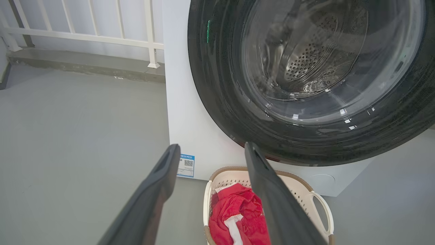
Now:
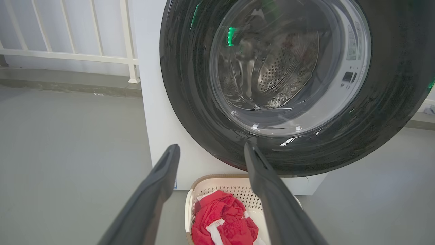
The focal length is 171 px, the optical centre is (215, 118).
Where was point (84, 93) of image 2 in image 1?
[104, 75]
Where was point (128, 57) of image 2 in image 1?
[149, 40]
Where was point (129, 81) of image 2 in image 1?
[149, 65]
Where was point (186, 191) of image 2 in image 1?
[205, 182]
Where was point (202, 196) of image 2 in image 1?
[221, 188]
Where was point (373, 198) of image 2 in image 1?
[402, 205]
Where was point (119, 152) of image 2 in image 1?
[137, 136]
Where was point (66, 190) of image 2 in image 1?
[85, 170]
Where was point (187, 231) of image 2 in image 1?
[205, 225]
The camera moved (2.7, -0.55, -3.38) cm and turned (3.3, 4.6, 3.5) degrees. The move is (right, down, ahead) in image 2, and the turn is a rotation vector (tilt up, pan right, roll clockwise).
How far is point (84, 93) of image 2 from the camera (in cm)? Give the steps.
In image 1: (104, 75)
Lens distortion: small
Corrected for the turn = (104, 75) rotated by (-3.3, -4.6, -3.5) degrees = (83, 91)
Shift in y = 91 − 93 = -2 px, too small to triangulate
Depth by eye ≈ 114.5 cm
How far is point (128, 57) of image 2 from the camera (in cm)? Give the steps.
In image 1: (149, 40)
Lens distortion: small
Corrected for the turn = (149, 40) rotated by (-3.3, -4.6, -3.5) degrees = (130, 54)
Shift in y = 54 − 57 = -3 px, too small to triangulate
Depth by eye ≈ 106.7 cm
